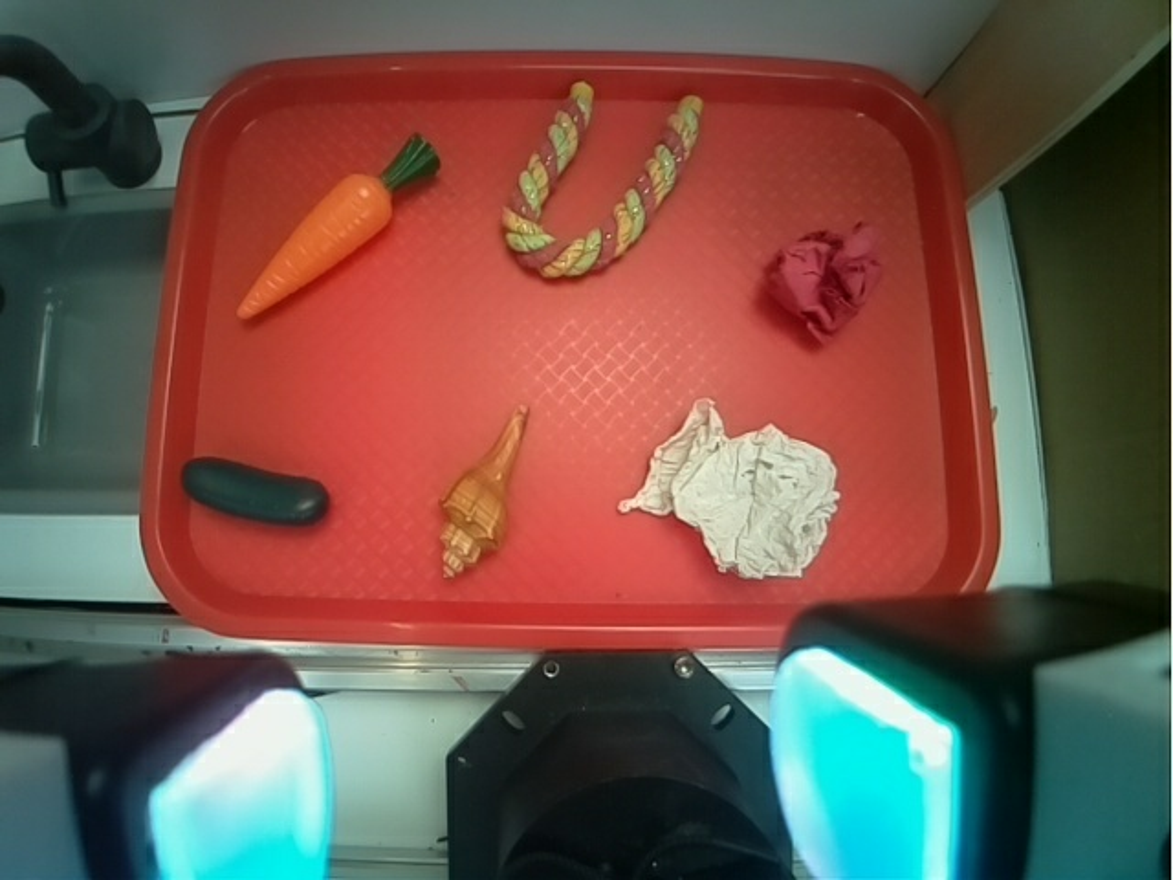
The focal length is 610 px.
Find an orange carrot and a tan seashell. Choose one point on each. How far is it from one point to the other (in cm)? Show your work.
Orange carrot: at (325, 237), depth ≈ 28.4 cm
Tan seashell: at (482, 497), depth ≈ 26.3 cm
Gap in the image plane ≈ 14.5 cm
Depth gap = 28.4 - 26.3 = 2.1 cm
Straight-line distance = √(gap in the image plane² + depth gap²) = √(14.5² + 2.1²) = 14.7 cm
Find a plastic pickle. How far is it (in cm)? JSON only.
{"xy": [255, 494], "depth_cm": 26.9}
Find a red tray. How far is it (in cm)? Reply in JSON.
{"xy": [935, 367], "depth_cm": 29.6}
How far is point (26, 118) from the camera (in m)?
0.31
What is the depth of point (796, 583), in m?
0.28
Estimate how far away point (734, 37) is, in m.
0.29
